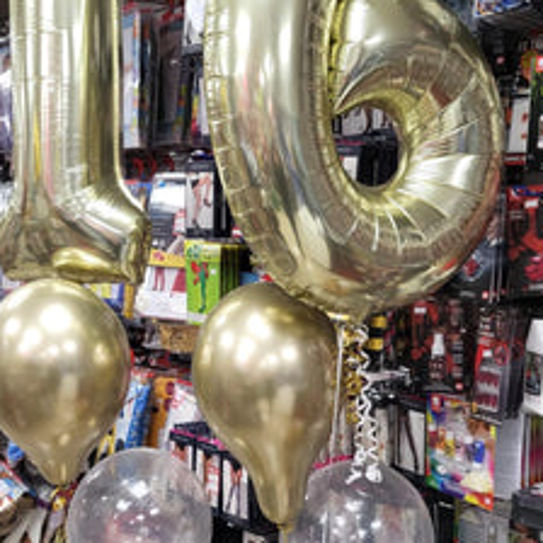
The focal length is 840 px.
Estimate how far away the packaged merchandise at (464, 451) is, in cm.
181.8
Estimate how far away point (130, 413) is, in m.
2.668
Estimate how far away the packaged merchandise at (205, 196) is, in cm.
213.5
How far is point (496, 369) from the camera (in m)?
1.688
